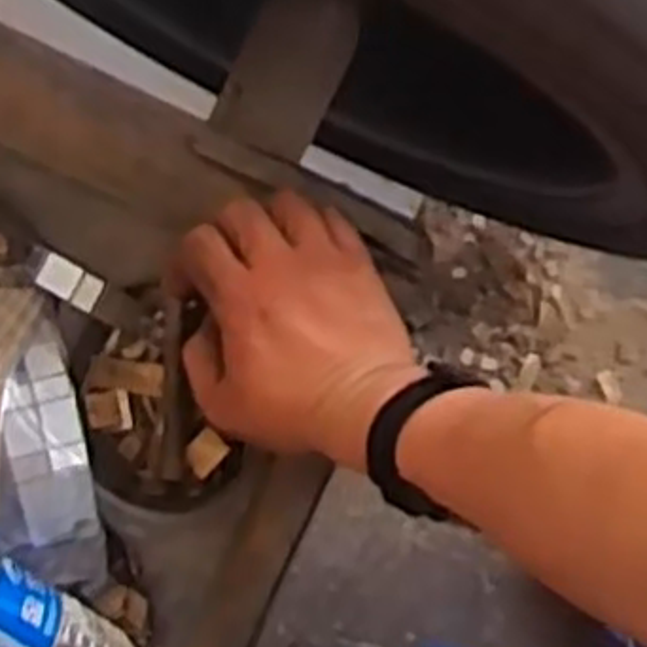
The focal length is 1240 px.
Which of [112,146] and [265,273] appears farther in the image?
[112,146]

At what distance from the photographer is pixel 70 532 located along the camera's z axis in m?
0.599

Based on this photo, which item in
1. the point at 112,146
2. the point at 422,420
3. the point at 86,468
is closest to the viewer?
the point at 422,420

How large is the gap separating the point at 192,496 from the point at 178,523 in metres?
0.028

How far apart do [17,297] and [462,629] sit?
0.878m

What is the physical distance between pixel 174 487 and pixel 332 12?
329 millimetres

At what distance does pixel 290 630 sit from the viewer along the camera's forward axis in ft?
4.480

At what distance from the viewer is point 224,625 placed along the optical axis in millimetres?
635

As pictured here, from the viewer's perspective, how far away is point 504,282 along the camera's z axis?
141.1cm

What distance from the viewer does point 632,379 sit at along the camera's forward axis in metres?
1.402

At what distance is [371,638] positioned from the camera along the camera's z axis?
1388mm

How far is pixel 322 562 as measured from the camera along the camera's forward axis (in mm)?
1387

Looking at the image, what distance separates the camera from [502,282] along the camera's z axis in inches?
55.58

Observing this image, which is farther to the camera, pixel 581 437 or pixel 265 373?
pixel 265 373

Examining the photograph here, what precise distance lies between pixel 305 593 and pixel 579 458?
3.191 feet

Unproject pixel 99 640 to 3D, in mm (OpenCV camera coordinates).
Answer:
(-109, 155, 601)

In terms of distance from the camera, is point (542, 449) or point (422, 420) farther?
point (422, 420)

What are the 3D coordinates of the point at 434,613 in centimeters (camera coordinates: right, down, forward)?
(12.2, 32.2, 138.9)

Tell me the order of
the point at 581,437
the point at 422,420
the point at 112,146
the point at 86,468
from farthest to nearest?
the point at 112,146 > the point at 86,468 > the point at 422,420 > the point at 581,437

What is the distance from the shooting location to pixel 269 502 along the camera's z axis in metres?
0.630

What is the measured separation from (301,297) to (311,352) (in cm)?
2.7

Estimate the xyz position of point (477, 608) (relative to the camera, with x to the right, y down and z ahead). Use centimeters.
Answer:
(16.8, 31.3, 137.9)

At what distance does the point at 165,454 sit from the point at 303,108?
0.274 m
